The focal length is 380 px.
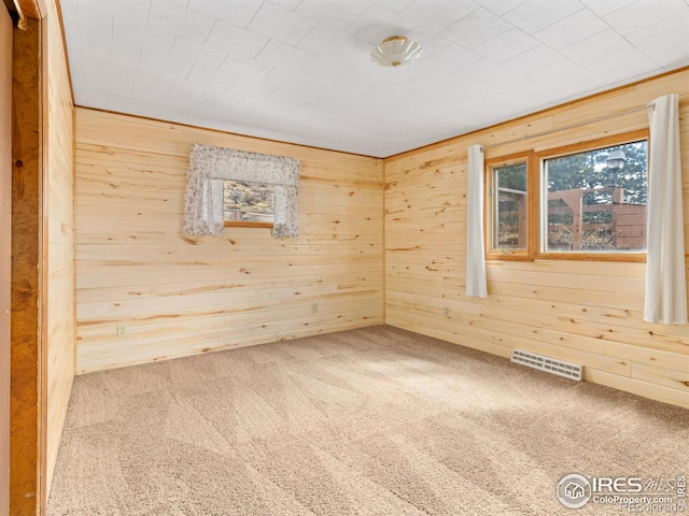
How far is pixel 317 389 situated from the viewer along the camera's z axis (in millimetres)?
2828

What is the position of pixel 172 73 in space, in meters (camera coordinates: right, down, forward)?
(-1.15, -1.23, 2.53)

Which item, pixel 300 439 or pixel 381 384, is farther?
pixel 381 384

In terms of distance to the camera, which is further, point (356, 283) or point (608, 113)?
point (356, 283)

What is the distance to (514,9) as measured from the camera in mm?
1835

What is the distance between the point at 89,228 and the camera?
10.4ft

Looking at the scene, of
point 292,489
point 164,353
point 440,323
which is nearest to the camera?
point 292,489

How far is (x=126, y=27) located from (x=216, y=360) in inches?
104

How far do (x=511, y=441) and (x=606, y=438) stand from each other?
0.55 meters

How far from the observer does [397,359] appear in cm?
354

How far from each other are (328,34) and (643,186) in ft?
7.89

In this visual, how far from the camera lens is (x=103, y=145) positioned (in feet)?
10.5

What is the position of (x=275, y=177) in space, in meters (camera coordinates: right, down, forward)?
(-0.74, -0.85, 4.02)

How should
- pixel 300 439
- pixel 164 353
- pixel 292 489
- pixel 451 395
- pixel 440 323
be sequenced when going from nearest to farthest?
1. pixel 292 489
2. pixel 300 439
3. pixel 451 395
4. pixel 164 353
5. pixel 440 323

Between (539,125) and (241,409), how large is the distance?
327 centimetres

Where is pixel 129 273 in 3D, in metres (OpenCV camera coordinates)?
(-1.89, 0.14, 3.34)

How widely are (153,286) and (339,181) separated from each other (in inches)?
92.8

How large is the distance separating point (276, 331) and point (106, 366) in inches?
62.6

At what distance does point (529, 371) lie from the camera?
3189 mm

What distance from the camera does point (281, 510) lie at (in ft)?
5.15

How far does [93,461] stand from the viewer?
1.91 m

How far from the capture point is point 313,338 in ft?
14.1

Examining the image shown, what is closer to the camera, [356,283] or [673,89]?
[673,89]
